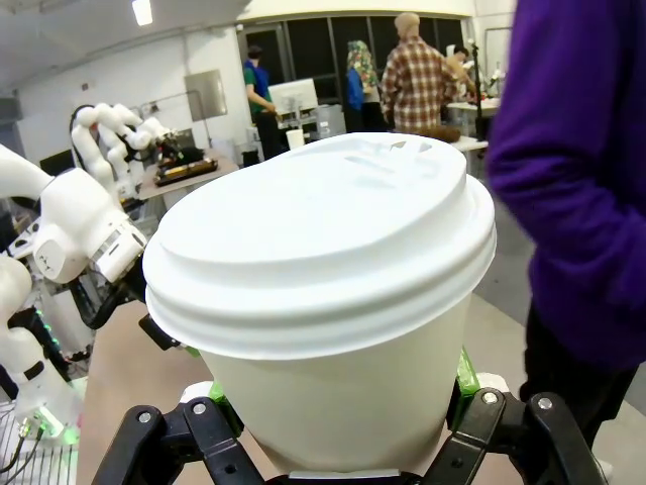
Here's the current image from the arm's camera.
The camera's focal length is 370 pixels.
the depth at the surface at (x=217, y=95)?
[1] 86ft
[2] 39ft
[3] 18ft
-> [3]
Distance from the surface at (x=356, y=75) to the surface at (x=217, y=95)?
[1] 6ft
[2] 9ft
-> [2]
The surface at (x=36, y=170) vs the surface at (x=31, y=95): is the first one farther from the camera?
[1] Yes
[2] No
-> [2]
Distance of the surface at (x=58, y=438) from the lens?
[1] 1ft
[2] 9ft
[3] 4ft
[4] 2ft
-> [4]
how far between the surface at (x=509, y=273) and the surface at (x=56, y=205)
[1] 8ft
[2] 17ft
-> [1]
